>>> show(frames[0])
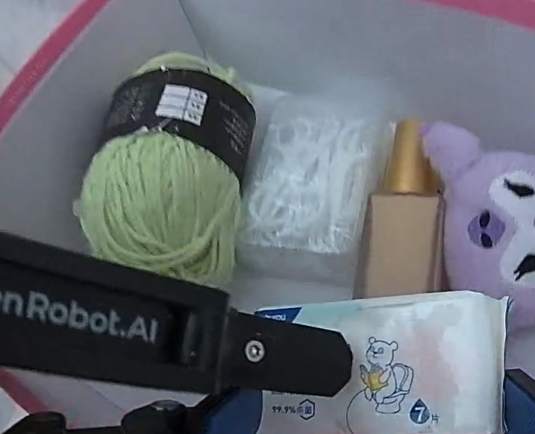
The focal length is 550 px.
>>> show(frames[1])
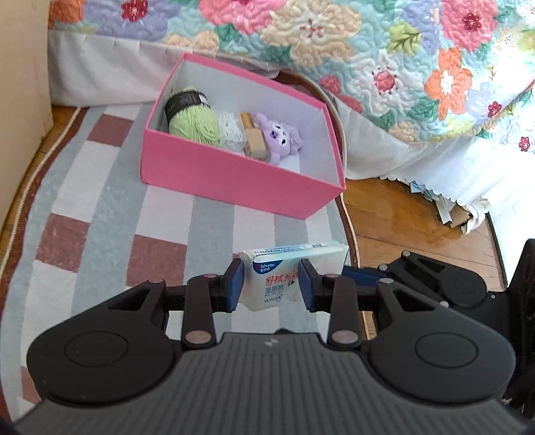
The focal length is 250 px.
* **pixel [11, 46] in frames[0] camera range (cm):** 35.5
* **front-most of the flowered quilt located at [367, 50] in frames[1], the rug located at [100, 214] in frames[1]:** rug
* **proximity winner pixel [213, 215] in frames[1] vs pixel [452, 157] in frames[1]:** pixel [213, 215] in frames[1]
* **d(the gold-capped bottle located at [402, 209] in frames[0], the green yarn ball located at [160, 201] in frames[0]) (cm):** 10.0
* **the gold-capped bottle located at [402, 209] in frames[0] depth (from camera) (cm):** 22.9
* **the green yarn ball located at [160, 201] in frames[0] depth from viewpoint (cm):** 22.3
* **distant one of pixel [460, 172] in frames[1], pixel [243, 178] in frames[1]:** pixel [460, 172] in frames[1]
